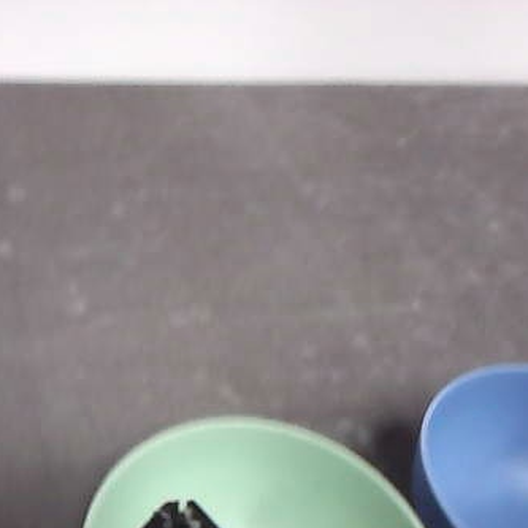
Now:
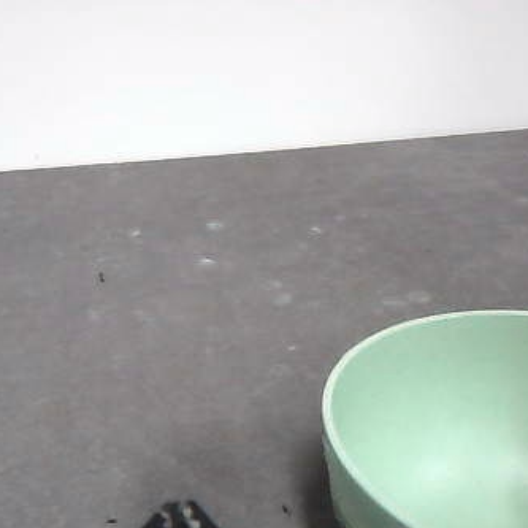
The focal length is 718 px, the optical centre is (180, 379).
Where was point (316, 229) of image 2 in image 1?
[117, 210]
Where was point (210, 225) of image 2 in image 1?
[10, 194]
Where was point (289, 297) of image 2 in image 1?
[83, 306]
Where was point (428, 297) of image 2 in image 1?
[209, 313]
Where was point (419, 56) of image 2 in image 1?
[233, 1]
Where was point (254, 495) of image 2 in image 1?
out of view
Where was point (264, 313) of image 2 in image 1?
[57, 325]
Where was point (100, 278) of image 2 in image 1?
out of view
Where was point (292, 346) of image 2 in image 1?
[81, 371]
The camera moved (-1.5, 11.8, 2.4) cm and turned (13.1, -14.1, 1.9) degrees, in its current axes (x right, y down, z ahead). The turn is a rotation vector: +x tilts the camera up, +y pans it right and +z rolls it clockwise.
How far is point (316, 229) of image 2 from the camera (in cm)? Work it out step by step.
In image 1: (117, 210)
Lens distortion: small
With the camera's turn undone = (117, 210) rotated by (-13.1, 14.1, -1.9) degrees = (292, 376)
Parallax in y = 376 - 229 = 147 px
Pixels from centre = 376 - 379 = -3 px
Depth = (focal length × move down - pixels from centre × move ahead) / parallax = (718 × 11.8 - (-3) × 2.4) / 147 = (8472.4 - (-7.2)) / 147 = 8479.6 / 147 = 57.7 cm
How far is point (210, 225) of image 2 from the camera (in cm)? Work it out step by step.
In image 1: (10, 194)
Lens distortion: small
With the camera's turn undone = (10, 194) rotated by (-13.1, 14.1, -1.9) degrees = (190, 368)
Parallax in y = 368 - 225 = 143 px
Pixels from centre = 368 - 379 = -11 px
Depth = (focal length × move down - pixels from centre × move ahead) / parallax = (718 × 11.8 - (-11) × 2.4) / 143 = (8472.4 - (-26.4)) / 143 = 8498.8 / 143 = 59.4 cm
